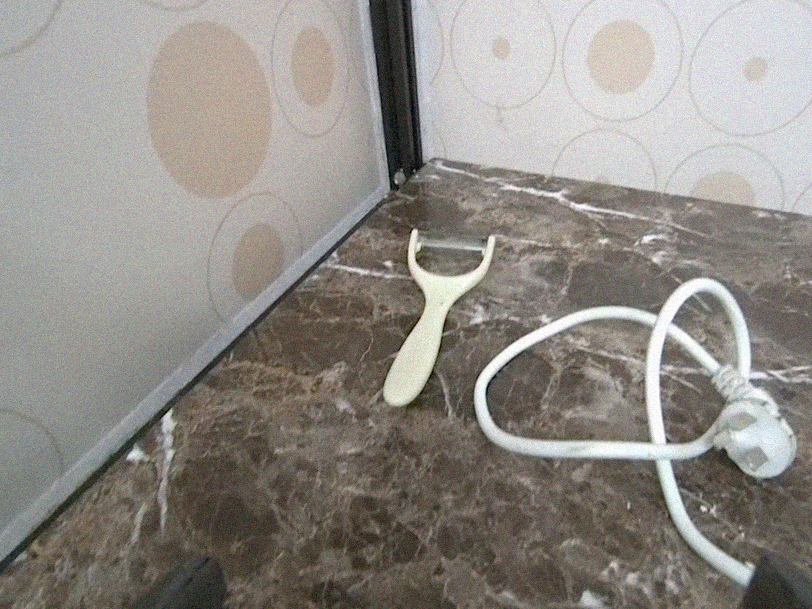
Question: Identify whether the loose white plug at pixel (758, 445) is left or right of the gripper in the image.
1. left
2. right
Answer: 2.

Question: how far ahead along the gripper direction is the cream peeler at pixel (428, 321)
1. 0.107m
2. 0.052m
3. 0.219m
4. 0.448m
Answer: 3.

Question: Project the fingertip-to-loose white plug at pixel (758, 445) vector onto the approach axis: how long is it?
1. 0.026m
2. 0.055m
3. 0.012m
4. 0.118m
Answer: 4.

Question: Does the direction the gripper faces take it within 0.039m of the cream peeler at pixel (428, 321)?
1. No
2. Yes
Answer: 1.

